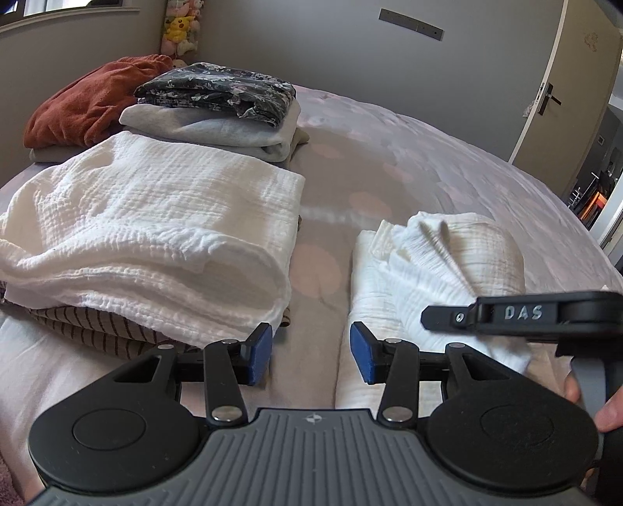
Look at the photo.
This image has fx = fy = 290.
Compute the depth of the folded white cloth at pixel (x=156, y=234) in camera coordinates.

That's 168 millimeters.

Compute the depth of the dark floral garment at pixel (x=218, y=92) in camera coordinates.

That's 318 millimeters.

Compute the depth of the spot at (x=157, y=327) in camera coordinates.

That's 155 millimeters.

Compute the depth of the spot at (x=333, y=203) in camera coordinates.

That's 423 millimeters.

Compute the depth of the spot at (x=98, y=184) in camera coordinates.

That's 225 millimeters.

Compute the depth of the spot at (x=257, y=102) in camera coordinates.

That's 308 millimeters.

